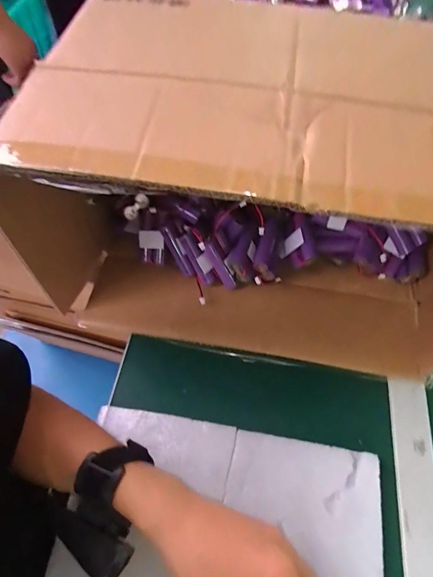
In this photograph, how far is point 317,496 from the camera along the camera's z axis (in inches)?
11.30

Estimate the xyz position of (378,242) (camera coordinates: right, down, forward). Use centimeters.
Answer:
(19.5, -5.2, 41.9)

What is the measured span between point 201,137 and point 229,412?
266mm

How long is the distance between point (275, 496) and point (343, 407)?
124 mm

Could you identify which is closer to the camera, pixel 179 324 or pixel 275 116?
pixel 275 116

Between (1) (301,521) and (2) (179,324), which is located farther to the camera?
(2) (179,324)

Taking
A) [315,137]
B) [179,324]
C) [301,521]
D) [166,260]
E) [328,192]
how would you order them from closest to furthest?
1. [328,192]
2. [315,137]
3. [301,521]
4. [179,324]
5. [166,260]

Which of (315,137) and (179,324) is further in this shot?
(179,324)

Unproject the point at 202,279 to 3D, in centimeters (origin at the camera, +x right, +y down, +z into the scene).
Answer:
(-1.7, -0.8, 41.3)

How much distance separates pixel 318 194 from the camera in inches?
8.46

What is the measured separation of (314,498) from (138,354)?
9.10 inches

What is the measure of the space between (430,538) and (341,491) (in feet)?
0.301

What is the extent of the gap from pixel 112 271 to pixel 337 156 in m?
0.305

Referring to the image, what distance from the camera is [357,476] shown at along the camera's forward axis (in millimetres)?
298

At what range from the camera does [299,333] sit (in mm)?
423

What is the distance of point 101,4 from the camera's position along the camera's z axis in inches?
14.00

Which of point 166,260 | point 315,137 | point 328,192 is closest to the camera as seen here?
point 328,192

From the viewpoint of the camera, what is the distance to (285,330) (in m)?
0.418

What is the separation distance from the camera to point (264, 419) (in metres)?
0.353

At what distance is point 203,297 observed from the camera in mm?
399

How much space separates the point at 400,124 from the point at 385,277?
235 millimetres

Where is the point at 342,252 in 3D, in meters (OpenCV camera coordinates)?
(0.158, -0.041, 0.435)

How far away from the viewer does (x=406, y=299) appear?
43.2 cm
